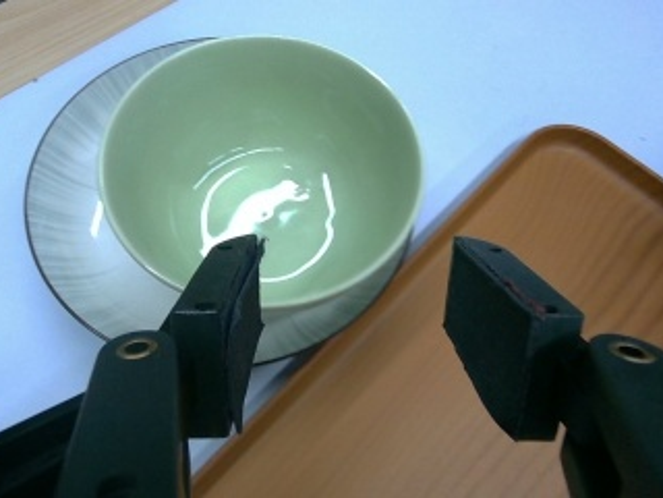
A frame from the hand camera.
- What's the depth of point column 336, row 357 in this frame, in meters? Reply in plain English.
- Relative to the camera, point column 336, row 357 sits at a depth of 0.208 meters.
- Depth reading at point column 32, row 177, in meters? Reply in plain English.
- The camera sees point column 32, row 177 at a depth of 0.199 meters.
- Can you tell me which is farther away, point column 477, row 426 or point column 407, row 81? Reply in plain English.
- Checking point column 477, row 426 against point column 407, row 81, the farther from the camera turns out to be point column 407, row 81.
